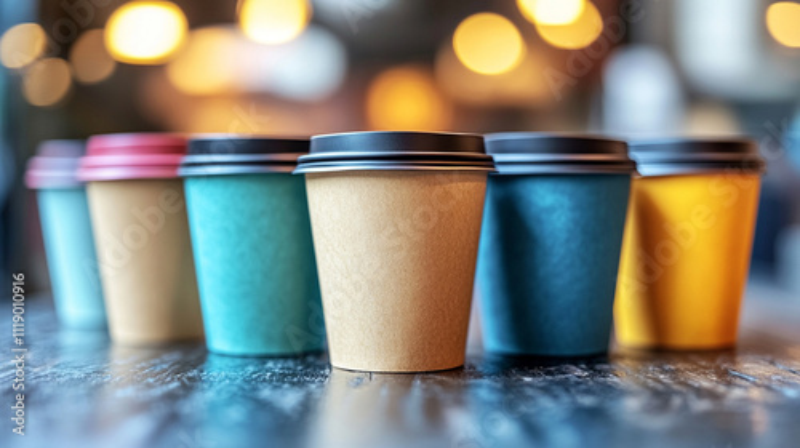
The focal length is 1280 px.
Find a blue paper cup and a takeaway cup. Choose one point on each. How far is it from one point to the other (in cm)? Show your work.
Blue paper cup: pixel (552, 244), depth ≈ 61.9 cm
Takeaway cup: pixel (397, 244), depth ≈ 57.0 cm
Difference across the image ≈ 7.5 cm
Depth difference = 61.9 − 57.0 = 4.9 cm
Straight-line distance = √(difference across the image² + depth difference²) = √(7.5² + 4.9²) = 9.0 cm
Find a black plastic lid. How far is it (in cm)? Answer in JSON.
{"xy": [396, 152], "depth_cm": 56.3}
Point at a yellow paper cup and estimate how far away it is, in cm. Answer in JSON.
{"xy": [687, 244], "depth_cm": 65.4}
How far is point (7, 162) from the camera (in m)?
0.93
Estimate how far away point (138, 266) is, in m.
0.68
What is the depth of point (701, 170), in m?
0.64
